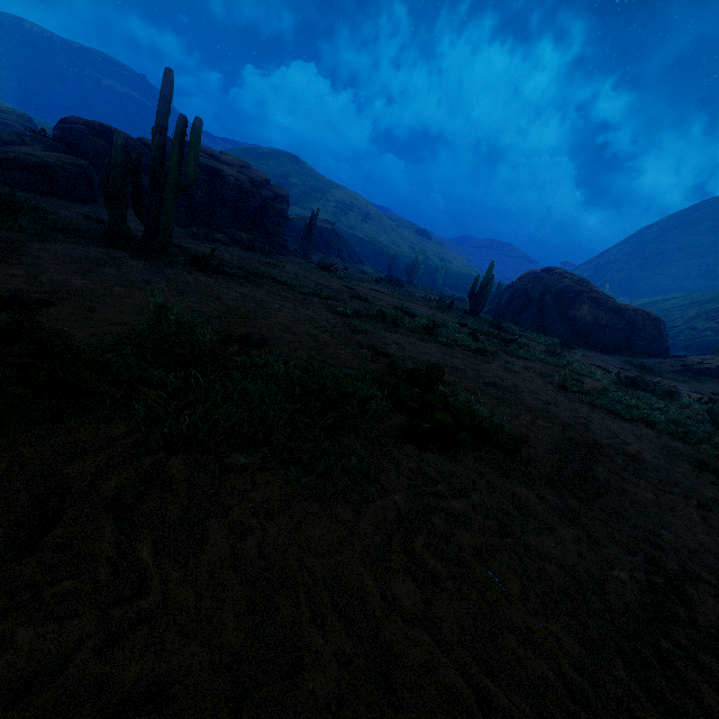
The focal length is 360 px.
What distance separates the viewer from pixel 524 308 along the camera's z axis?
85.9 ft

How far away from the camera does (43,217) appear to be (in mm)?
8328

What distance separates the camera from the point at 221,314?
511 cm

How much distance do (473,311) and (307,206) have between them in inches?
2242

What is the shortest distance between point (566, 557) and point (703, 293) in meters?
75.6

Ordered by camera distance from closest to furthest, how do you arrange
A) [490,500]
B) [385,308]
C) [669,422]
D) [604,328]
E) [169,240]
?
[490,500]
[669,422]
[169,240]
[385,308]
[604,328]

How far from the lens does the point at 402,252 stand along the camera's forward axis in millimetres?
71250

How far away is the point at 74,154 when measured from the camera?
17.2 meters

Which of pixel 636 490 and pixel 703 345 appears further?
pixel 703 345

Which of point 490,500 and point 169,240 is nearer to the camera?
point 490,500

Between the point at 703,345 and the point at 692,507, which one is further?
the point at 703,345

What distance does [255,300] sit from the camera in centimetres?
677

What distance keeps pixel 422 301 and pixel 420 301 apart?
0.50 feet

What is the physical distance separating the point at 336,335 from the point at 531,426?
3198 mm

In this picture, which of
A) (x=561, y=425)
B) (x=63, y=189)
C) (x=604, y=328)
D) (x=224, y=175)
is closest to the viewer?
(x=561, y=425)

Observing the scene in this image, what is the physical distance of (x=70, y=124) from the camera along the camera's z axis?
1800 centimetres

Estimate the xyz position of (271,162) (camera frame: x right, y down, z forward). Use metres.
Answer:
(-18.90, -42.26, 77.06)

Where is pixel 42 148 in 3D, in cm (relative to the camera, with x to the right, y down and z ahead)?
(-1530, -1015, 1733)

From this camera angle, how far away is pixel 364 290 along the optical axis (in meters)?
15.3

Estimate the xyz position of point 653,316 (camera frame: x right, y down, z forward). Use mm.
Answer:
(17953, -2643, 21969)

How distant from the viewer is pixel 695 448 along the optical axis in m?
5.89

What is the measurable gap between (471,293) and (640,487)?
1585cm

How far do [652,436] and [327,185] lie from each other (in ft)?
273
